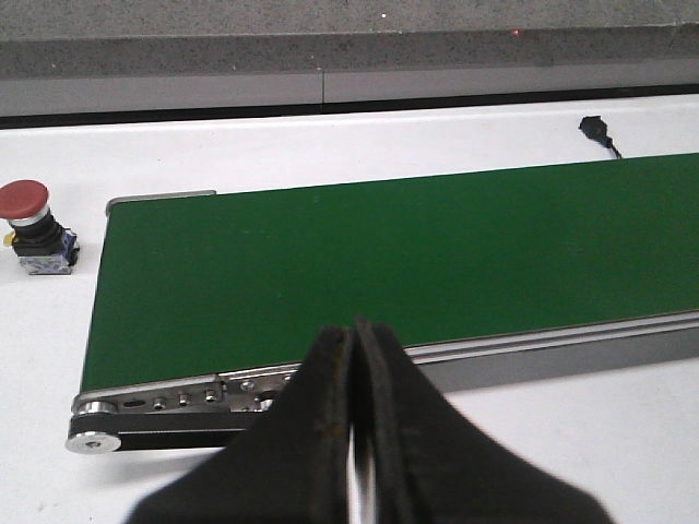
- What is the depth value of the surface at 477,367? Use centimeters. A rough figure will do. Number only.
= 36
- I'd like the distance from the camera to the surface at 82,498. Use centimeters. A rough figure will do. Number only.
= 33
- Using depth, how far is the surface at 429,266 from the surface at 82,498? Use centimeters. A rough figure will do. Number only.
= 26
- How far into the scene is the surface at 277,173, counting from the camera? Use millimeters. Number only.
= 527
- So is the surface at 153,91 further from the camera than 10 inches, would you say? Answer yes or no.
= yes
